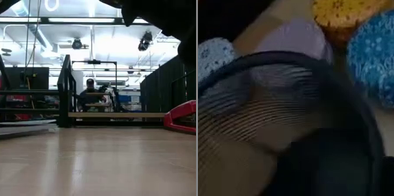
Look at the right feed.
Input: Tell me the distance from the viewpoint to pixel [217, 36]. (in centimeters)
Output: about 31.1cm
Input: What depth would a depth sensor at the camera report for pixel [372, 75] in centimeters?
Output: about 17.1cm
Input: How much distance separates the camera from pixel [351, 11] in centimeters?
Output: about 20.9cm
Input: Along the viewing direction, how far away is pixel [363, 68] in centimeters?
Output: about 17.5cm
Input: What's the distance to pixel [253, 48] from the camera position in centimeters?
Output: about 29.4cm
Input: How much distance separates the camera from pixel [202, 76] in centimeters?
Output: about 24.3cm
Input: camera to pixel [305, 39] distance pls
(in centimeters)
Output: about 21.2cm
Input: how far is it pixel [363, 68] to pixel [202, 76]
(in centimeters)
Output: about 13.8cm
